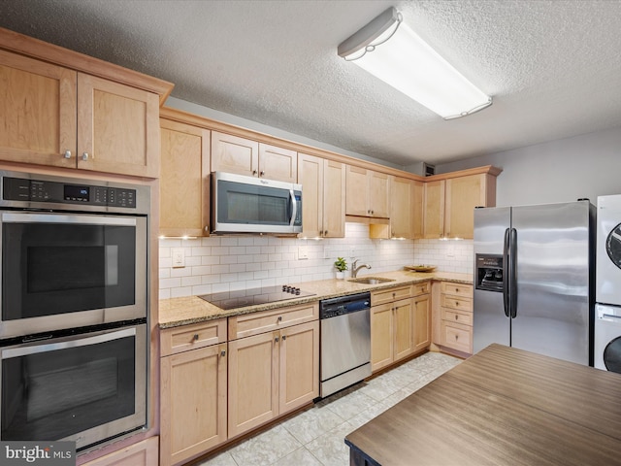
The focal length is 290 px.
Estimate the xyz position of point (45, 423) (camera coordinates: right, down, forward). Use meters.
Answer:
(-1.26, 0.90, 1.39)

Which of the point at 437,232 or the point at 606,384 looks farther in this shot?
the point at 437,232

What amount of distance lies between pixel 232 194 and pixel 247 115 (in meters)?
0.89

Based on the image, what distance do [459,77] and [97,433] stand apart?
9.68ft

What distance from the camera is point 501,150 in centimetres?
367

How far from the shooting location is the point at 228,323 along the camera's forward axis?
6.41 feet

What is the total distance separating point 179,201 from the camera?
2076 mm

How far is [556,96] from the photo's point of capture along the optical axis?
2.26 m

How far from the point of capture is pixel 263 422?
2145 millimetres

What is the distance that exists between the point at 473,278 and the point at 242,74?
10.1 ft

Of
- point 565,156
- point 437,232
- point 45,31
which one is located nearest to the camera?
point 45,31

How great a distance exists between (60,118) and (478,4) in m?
2.09

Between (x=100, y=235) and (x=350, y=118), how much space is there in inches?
85.0

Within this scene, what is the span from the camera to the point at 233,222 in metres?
2.21

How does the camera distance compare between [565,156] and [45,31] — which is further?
[565,156]

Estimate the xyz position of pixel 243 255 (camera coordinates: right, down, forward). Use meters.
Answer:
(-0.62, 0.21, 2.70)

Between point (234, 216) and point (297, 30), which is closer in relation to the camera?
point (297, 30)

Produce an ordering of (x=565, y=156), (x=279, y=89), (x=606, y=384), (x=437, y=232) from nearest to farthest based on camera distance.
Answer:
(x=606, y=384)
(x=279, y=89)
(x=565, y=156)
(x=437, y=232)

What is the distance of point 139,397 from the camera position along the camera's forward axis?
1634 mm

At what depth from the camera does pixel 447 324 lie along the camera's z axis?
359cm

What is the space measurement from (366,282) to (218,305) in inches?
77.6

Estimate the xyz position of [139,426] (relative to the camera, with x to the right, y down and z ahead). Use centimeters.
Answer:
(-96, 108, 163)

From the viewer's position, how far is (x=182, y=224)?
2.08m
